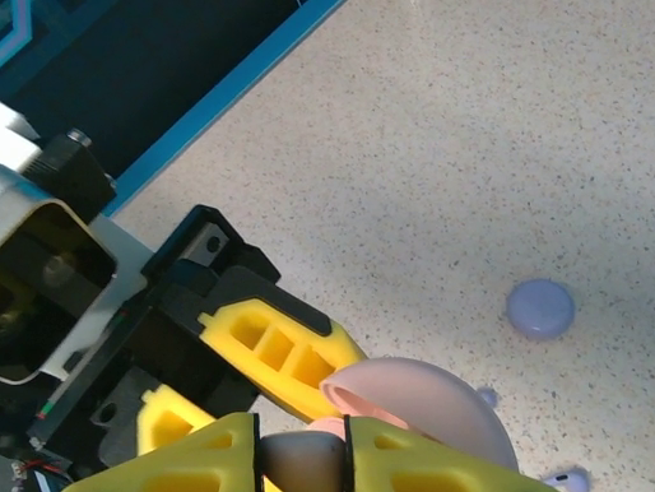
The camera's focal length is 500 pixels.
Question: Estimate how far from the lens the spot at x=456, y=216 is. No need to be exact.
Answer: 49 centimeters.

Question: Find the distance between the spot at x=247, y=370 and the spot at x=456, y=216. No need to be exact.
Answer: 38 centimeters.

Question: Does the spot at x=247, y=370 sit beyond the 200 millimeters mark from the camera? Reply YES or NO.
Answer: NO.

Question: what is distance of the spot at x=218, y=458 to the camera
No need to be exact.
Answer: 7 centimeters.

